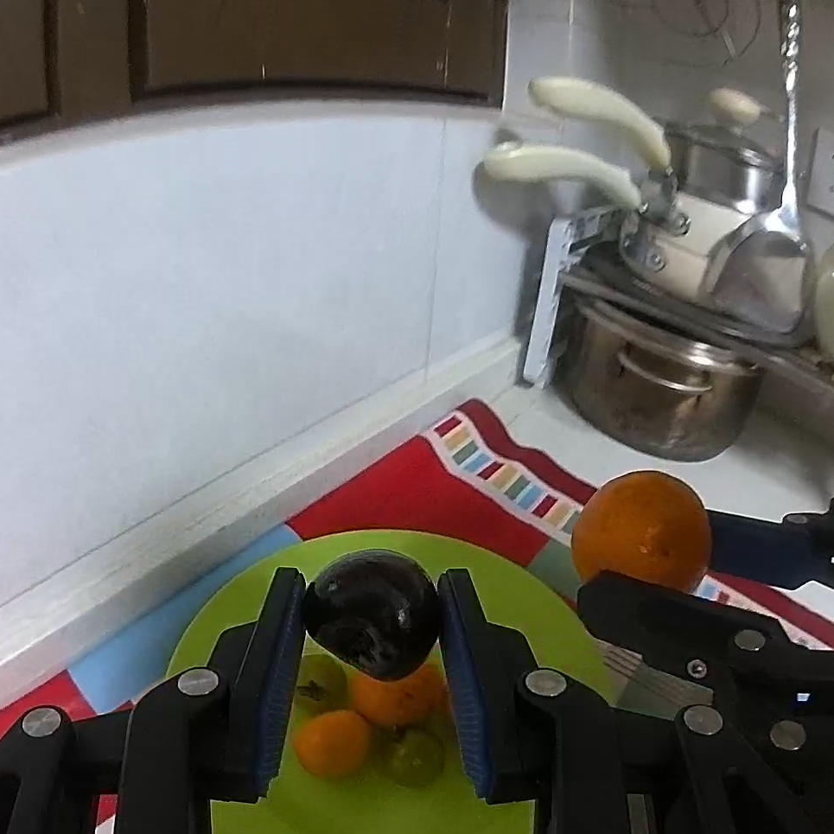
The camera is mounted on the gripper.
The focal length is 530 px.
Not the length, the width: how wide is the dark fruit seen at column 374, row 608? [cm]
2.9 cm

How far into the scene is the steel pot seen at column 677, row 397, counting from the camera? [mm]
372 mm

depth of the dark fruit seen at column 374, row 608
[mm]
105 mm

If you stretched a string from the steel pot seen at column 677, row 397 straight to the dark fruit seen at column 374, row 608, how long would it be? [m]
0.368 m

